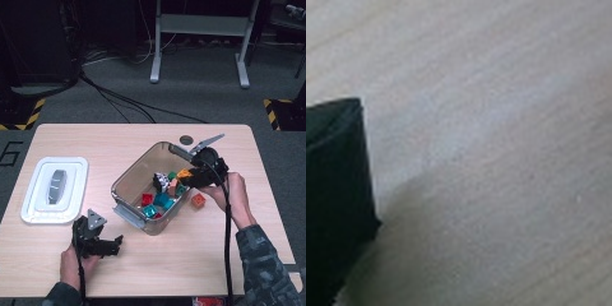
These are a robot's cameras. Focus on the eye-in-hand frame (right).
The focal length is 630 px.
The pale wood-grain table near x=561, y=41 lies at a distance from the spot at x=503, y=117 of about 1.8 cm.
In this image, the depth of the pale wood-grain table near x=561, y=41 is roughly 11.6 cm.
The camera depth at the spot at x=544, y=229 is 10.4 cm.
The z-distance from the camera to the spot at x=555, y=284 is 10.1 cm.
